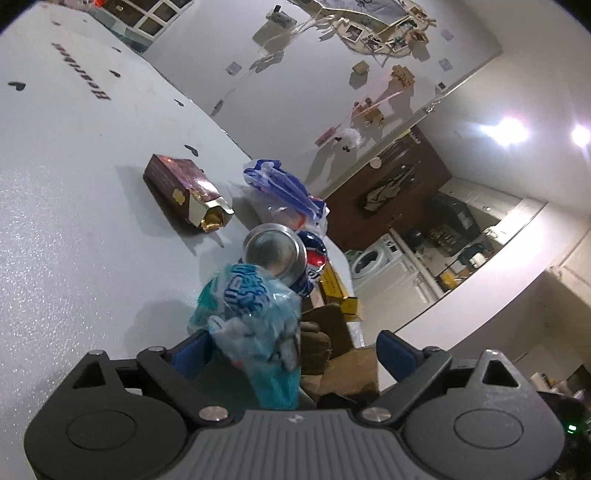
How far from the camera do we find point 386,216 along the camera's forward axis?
3197 millimetres

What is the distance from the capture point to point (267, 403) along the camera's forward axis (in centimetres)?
11.9

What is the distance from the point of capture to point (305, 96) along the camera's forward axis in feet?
3.17

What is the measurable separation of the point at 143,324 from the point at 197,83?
123.4 cm

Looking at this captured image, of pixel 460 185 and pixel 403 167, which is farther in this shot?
pixel 403 167

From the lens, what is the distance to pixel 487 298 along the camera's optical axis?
52.12 inches

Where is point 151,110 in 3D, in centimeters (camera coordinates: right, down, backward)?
(-22.5, -24.8, -33.7)

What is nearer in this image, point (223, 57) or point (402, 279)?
point (223, 57)

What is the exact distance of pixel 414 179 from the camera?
2999 millimetres

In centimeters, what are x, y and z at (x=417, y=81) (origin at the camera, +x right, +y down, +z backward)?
(51.6, -79.1, -87.7)

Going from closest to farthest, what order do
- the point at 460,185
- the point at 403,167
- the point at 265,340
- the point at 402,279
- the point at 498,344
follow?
the point at 265,340 < the point at 498,344 < the point at 402,279 < the point at 460,185 < the point at 403,167

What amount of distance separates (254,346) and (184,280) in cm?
9.9

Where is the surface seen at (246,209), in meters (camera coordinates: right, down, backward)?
(-0.067, -0.083, -0.378)

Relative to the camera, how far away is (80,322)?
0.348 ft

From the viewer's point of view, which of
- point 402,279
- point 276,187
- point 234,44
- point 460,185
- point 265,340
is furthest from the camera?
point 460,185

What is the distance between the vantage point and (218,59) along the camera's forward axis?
91.2 centimetres

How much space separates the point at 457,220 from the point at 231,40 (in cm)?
266.6

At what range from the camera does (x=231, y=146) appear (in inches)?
21.30

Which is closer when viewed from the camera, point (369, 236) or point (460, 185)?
point (460, 185)

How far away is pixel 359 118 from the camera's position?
3.209 feet

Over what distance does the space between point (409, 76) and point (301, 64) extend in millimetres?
448

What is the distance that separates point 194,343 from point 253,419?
70 millimetres

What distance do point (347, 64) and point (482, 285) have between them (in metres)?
1.44
